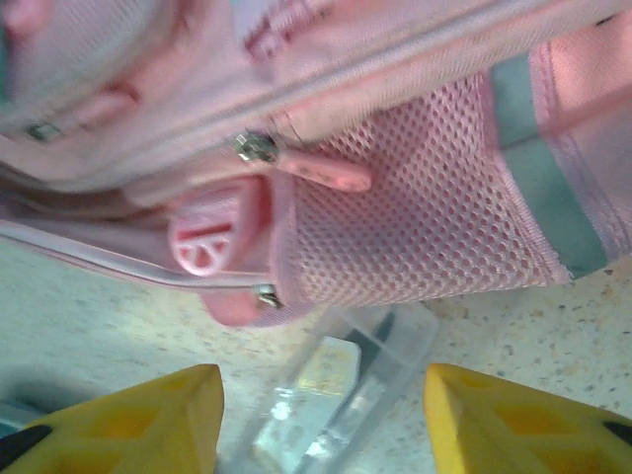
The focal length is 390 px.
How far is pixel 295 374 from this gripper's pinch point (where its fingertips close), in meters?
0.086

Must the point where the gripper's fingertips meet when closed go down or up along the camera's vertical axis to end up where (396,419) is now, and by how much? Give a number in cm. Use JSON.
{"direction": "down", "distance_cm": 4.6}

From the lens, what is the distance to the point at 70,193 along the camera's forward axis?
16.4cm

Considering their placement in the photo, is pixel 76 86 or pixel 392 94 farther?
pixel 76 86

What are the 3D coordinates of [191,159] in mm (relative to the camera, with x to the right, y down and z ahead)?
(-44, -28, 135)

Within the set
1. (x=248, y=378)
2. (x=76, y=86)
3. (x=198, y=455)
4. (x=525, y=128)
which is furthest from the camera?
(x=248, y=378)

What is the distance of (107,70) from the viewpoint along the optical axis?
13.1 cm

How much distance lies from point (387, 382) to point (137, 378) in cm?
14.4

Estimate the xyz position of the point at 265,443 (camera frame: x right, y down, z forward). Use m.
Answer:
(-0.024, 0.094, 0.178)

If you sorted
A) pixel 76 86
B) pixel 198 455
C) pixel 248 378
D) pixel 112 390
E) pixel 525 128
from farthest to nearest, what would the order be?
pixel 112 390 → pixel 248 378 → pixel 76 86 → pixel 525 128 → pixel 198 455

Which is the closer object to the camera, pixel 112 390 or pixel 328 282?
pixel 328 282

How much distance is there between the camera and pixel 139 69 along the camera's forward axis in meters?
0.131

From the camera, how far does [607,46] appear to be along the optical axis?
0.098 m

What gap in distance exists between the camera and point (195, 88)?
0.125 metres

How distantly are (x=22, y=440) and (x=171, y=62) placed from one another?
0.371ft

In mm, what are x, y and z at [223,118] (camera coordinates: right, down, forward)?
(-30, -39, 122)

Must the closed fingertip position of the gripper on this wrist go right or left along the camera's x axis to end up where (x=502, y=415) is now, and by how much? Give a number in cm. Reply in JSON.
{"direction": "right", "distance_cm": 3.2}

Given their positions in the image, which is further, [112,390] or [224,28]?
[112,390]

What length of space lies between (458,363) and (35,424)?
151mm

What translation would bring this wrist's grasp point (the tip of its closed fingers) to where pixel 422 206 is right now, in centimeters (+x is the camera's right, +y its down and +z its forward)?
(3.0, -4.5, 2.1)

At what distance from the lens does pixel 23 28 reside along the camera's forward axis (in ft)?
0.469

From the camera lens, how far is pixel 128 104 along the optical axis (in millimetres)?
137

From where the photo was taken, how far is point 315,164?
12.1 centimetres

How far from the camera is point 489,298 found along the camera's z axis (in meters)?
0.165

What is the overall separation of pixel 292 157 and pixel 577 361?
0.138 metres

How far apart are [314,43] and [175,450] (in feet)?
0.336
